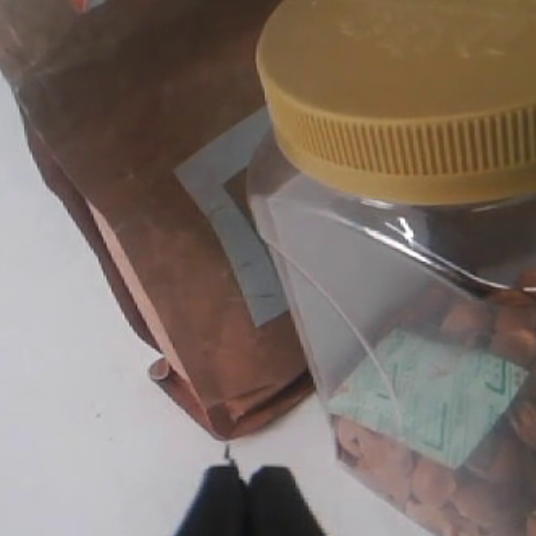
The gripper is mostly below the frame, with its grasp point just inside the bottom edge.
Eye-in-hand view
What's the remaining forward stroke to the lid in millimetres?
=> approximately 48 mm
Identify whether the end effector should move up or down in the wrist image to point at the lid.
=> up
I need to center on the lid. Shift left or right?
=> right
